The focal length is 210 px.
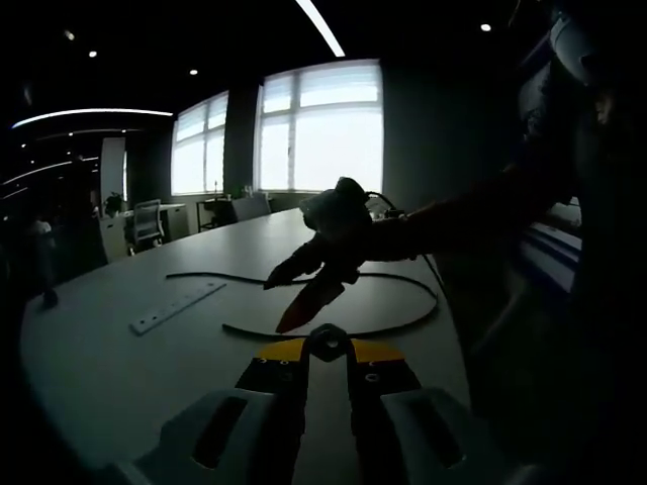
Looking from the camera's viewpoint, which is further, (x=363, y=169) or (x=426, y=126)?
(x=363, y=169)

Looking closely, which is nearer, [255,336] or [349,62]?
[255,336]

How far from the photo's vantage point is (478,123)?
1.620 metres

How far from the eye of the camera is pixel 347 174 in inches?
98.30

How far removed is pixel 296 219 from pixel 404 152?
1462 millimetres

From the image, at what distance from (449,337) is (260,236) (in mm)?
928

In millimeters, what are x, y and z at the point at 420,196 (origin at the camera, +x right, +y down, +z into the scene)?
(1005, -523, 2135)

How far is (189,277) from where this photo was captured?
0.554 meters

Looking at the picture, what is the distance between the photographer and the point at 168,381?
0.675 ft

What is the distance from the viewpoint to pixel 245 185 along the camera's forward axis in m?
3.133

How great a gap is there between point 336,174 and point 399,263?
6.737ft

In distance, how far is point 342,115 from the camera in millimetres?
2330

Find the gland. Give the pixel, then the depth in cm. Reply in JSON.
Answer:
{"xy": [329, 341], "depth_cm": 11.8}

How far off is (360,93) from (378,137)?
2.175 feet

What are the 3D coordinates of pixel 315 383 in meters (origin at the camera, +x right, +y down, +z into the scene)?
(-0.016, 0.197, 0.259)

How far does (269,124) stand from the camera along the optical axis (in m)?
2.771

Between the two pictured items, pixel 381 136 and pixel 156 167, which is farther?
pixel 156 167

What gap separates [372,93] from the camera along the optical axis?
2103 mm
